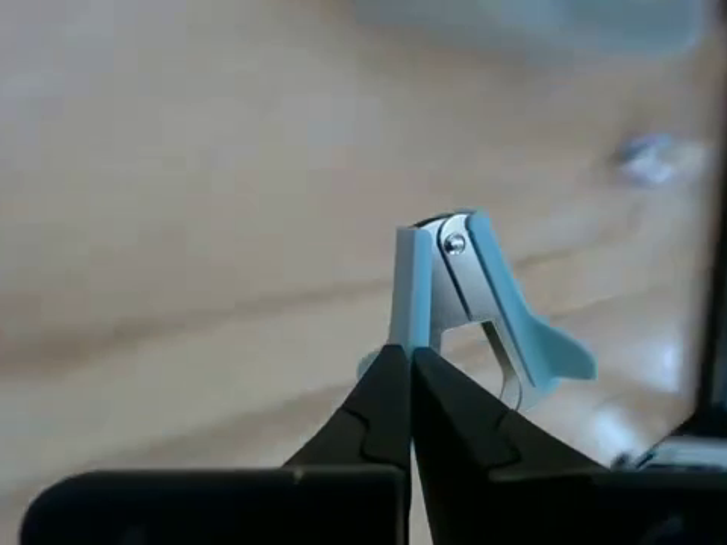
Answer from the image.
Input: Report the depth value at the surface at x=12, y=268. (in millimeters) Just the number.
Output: 150
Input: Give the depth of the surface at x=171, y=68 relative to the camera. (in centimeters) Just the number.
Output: 17.1
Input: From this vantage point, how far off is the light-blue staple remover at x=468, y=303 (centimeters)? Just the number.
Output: 11.0
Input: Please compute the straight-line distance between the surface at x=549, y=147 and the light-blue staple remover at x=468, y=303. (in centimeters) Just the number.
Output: 24.8
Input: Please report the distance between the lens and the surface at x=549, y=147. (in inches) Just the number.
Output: 12.6
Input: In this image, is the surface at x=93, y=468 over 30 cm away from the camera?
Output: no
